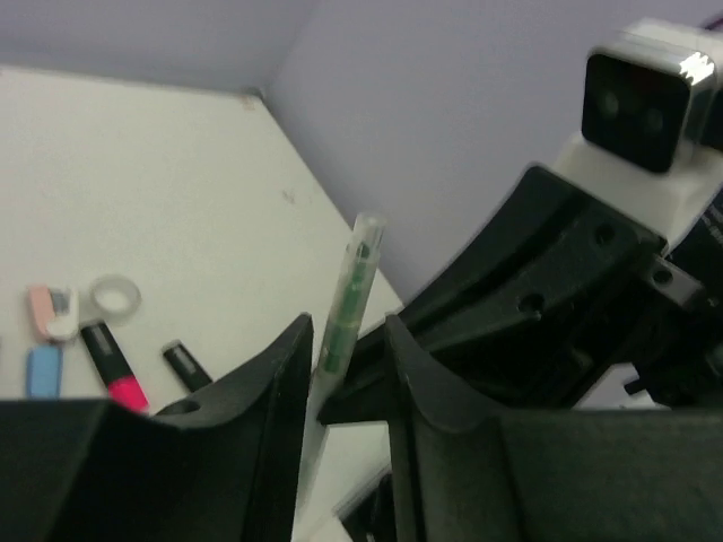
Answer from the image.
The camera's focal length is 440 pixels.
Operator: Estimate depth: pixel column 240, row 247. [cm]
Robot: around 64.2 centimetres
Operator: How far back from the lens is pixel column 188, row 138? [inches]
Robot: around 27.8 inches
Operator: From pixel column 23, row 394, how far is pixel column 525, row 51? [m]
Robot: around 0.739 metres
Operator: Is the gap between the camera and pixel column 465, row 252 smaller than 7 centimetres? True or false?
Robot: false
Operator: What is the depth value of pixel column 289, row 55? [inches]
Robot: around 35.5 inches
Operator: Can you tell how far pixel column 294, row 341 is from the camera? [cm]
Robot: around 11.9 centimetres
